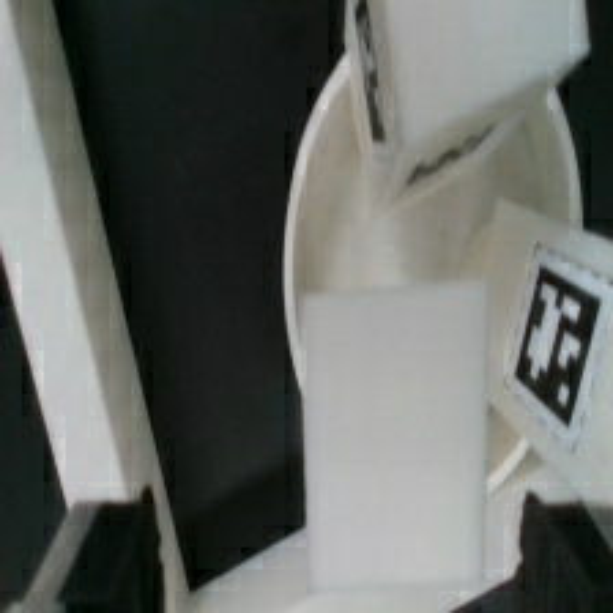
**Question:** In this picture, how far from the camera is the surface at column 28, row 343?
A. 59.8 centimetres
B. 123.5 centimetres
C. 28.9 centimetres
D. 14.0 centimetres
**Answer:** D

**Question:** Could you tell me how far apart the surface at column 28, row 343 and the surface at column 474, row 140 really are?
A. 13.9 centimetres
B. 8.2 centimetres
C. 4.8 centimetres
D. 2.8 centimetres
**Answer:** A

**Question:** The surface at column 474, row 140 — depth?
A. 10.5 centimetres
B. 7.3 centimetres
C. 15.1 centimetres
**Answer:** A

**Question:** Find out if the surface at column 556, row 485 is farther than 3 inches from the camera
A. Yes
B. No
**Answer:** A

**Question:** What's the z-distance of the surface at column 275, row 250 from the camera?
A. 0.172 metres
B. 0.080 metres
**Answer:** A

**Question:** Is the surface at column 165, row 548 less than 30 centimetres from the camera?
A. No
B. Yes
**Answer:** B

